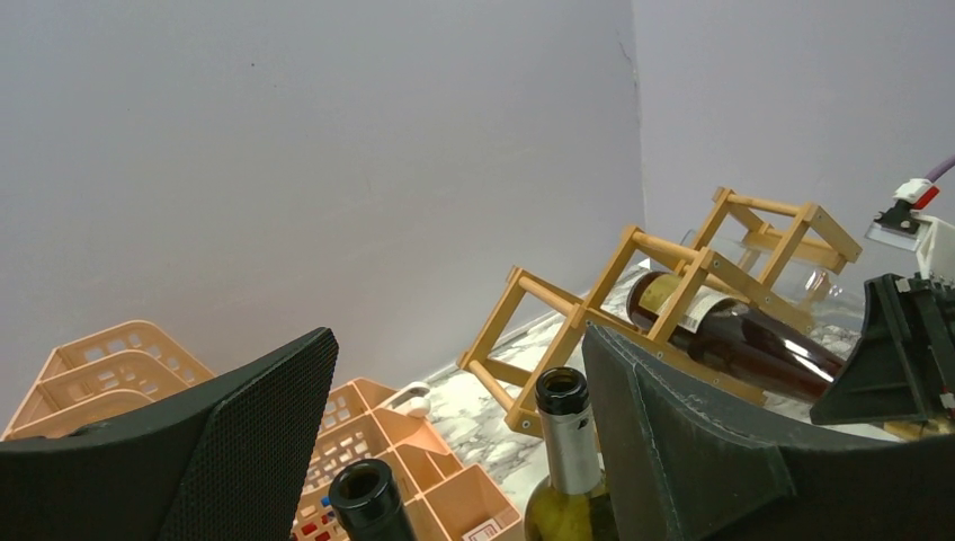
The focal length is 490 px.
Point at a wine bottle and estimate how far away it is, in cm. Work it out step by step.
Location: (366, 504)
Edges: (337, 518), (400, 495)
Size in pixels = √((400 - 337)² + (518 - 495)²) = 67 px
Real size ≈ 2.8 cm
Distance = focal length × real size / size in pixels = 490 × 2.8 / 67 = 20.5 cm
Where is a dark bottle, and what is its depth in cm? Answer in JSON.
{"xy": [738, 340], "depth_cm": 46.2}
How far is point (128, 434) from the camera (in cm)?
7.0
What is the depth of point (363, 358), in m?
0.73
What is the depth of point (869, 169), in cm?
63.7
